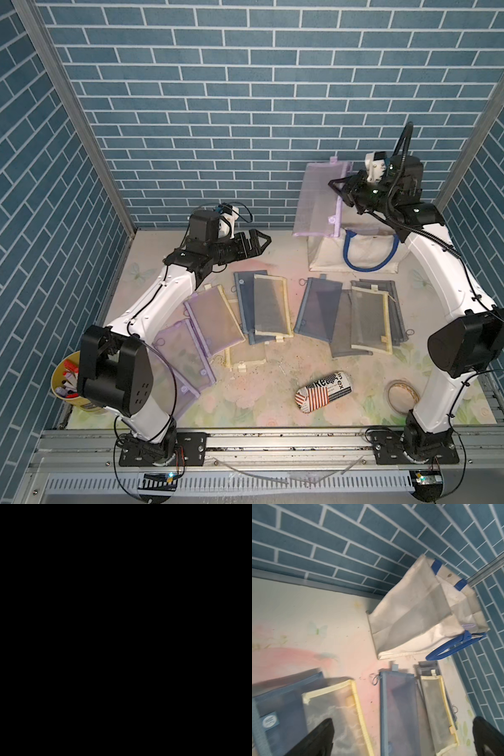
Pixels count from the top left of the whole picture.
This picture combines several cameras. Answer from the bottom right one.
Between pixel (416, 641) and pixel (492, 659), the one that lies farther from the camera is pixel (492, 659).
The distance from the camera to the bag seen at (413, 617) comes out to 0.343 meters.
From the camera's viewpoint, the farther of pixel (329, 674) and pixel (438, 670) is pixel (438, 670).
